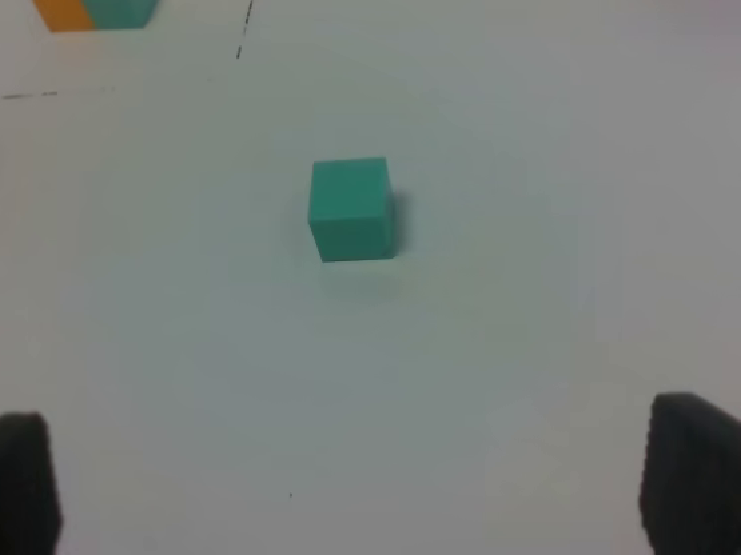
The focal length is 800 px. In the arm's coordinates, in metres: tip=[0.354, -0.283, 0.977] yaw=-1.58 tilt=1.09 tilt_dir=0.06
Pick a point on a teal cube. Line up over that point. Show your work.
Teal cube: pixel (353, 210)
Where the gripper would land: below the picture
Error right in the picture: about -0.009 m
Error up in the picture: about 0.219 m
Picture right, in the arm's axes = (cos(yaw), sin(yaw)) = (cos(-1.58), sin(-1.58)) = (-0.009, -1.000)
Picture up, in the arm's axes = (-sin(yaw), cos(yaw)) = (1.000, -0.009)
Move = error right * picture right + error up * picture up = -0.009 * (-0.009, -1.000) + 0.219 * (1.000, -0.009) = (0.219, 0.007) m
Goal = tip + move = (0.354, -0.283) + (0.219, 0.007) = (0.573, -0.276) m
Length of the move = sqrt(0.219^2 + 0.007^2) = 0.219 m
Lined up before moving (within 0.02 m)? 0.219 >= 0.02, so no
